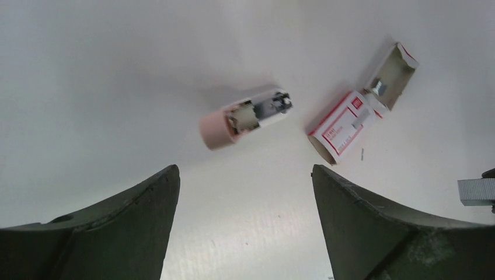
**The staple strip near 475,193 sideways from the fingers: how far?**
Right by 12.3 cm

